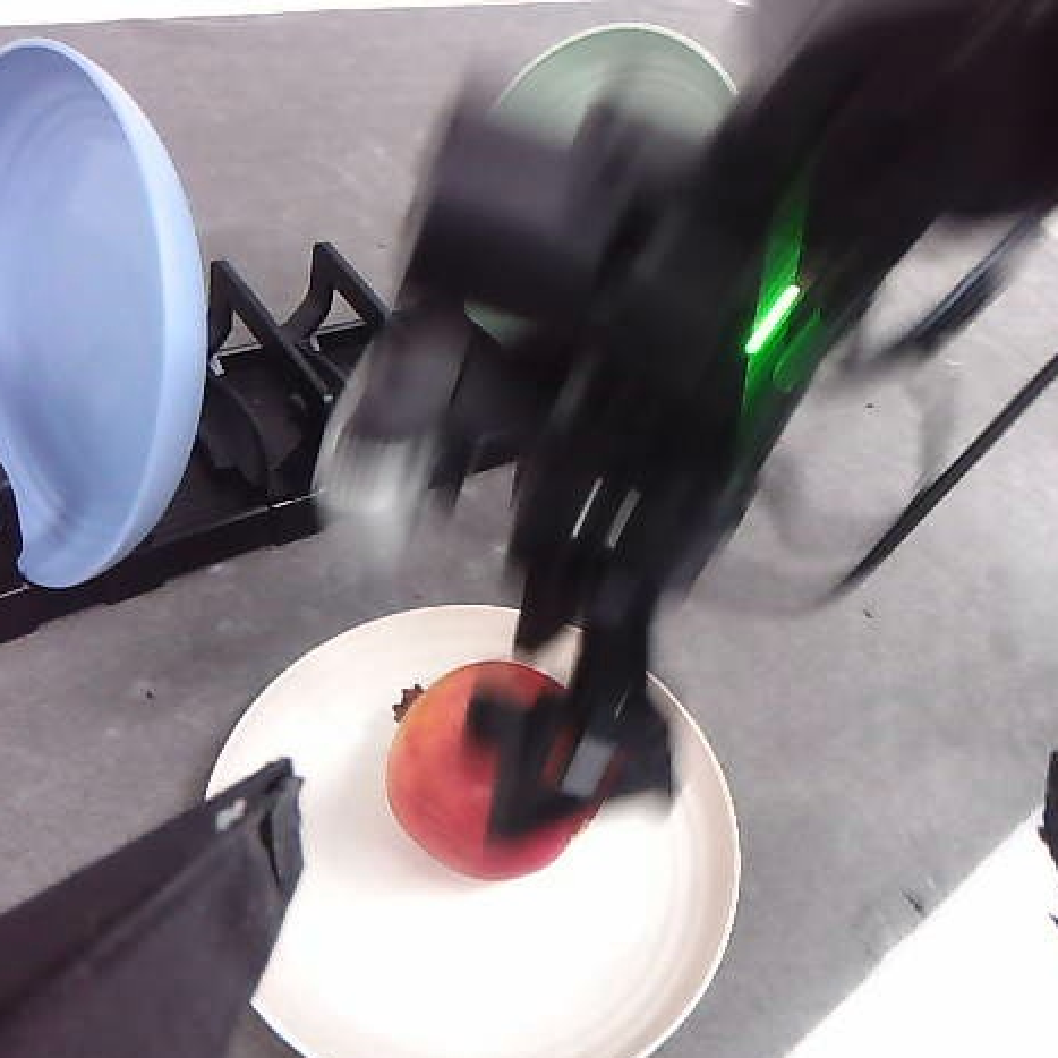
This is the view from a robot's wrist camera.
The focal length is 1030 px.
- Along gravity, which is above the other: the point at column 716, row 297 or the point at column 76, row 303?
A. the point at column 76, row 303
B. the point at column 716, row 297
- B. the point at column 716, row 297
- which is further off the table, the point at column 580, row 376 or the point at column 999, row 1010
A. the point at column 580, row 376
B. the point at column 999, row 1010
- A. the point at column 580, row 376
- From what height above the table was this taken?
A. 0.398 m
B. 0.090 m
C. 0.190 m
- A. 0.398 m
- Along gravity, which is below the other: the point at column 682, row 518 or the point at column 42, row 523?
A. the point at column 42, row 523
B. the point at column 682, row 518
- A. the point at column 42, row 523
